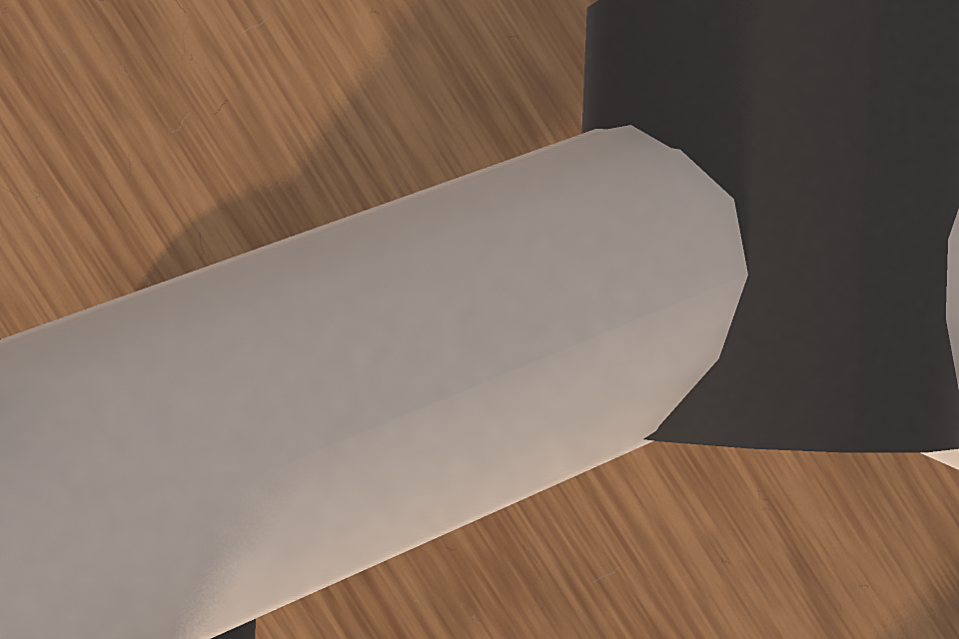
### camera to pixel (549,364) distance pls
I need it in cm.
about 32.1 centimeters

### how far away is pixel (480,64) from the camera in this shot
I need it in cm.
about 66.9 centimeters

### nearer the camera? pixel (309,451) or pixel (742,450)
pixel (309,451)

